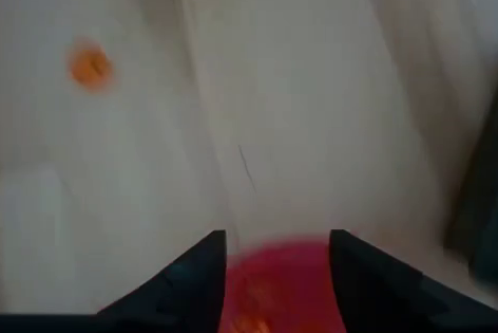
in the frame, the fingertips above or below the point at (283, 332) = above
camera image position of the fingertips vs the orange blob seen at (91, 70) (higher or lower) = lower
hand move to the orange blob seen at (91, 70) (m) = 0.10 to the left, 0.05 up and 0.11 forward
